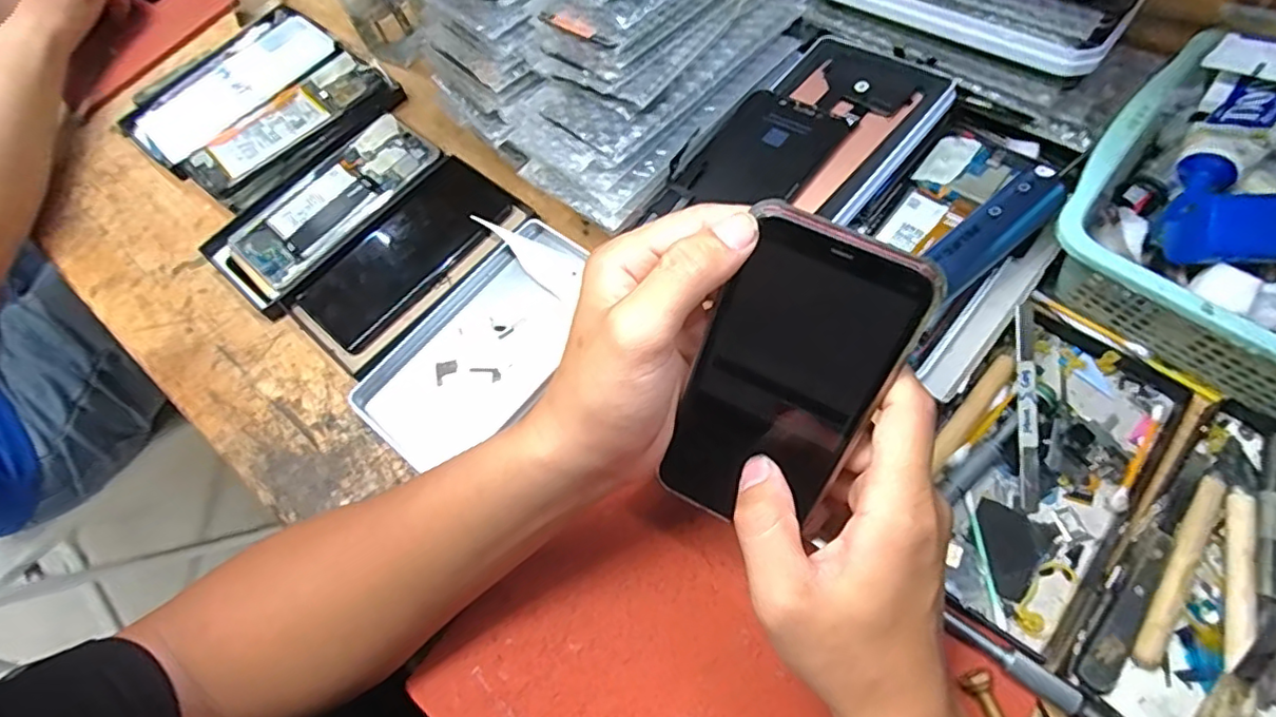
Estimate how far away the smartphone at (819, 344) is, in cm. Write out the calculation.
Opposite edges: (845, 227), (726, 519)
True size parallel to the image plane ≈ 13.7 cm
Size in pixels = √((845 − 726)² + (519 − 227)²) = 315 px
Focal length ≈ 620 px
Distance = focal length × true size / size in pixels = 620 × 13.7 / 315 = 27.0 cm
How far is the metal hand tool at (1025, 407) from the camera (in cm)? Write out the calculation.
Opposite edges: (1023, 302), (1031, 513)
True size parallel to the image plane ≈ 11.8 cm
Size in pixels = √((1031 − 1023)² + (513 − 302)²) = 211 px
Distance = focal length × true size / size in pixels = 620 × 11.8 / 211 = 34.7 cm
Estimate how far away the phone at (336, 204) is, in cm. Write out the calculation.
Opposite edges: (236, 288), (405, 124)
True size parallel to the image plane ≈ 18.7 cm
Size in pixels = √((405 − 236)² + (288 − 124)²) = 235 px
Distance = focal length × true size / size in pixels = 620 × 18.7 / 235 = 49.3 cm
